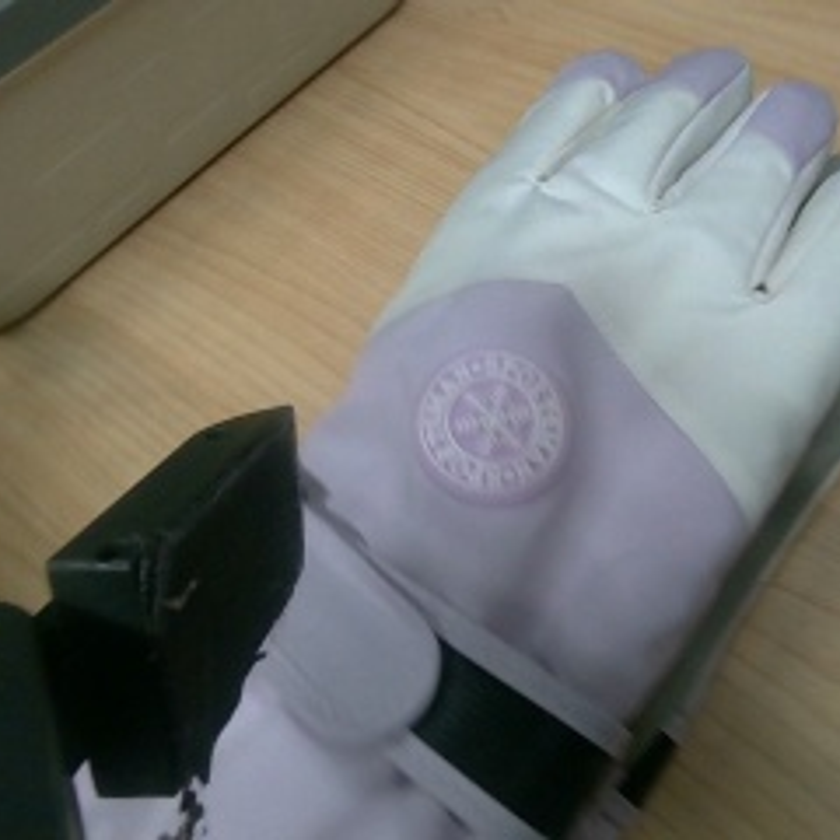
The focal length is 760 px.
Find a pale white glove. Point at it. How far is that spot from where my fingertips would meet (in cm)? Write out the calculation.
Where the fingertips would meet: at (577, 463), depth ~ 11.2 cm
Pale white glove: at (561, 439), depth ~ 14.3 cm
Forward = object depth - fingertip depth = 14.3 - 11.2 = 3.1 cm
Right of the fingertips ~ 0.0 cm
Down from the fingertips ~ -0.3 cm
Total distance = sqrt(forward**2 + right**2 + down**2) = sqrt(3.1**2 + 0.0**2 + (-0.3)**2) = 3.1 cm
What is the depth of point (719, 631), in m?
0.172
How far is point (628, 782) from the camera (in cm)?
15.8
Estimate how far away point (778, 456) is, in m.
0.145
